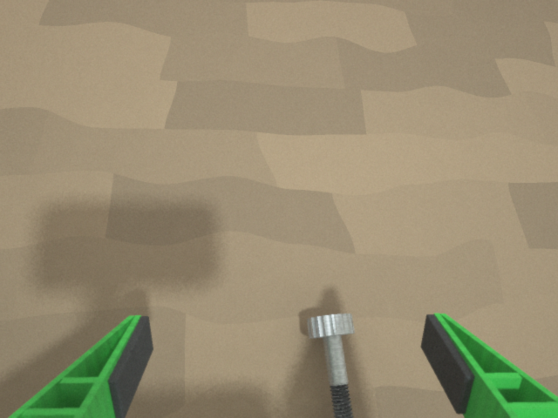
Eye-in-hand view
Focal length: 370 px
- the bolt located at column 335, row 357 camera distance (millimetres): 147
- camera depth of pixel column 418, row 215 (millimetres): 193
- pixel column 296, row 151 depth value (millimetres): 197
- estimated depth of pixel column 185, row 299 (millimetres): 160
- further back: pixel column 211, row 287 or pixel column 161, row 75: pixel column 161, row 75
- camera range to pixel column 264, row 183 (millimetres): 187
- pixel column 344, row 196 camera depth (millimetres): 191
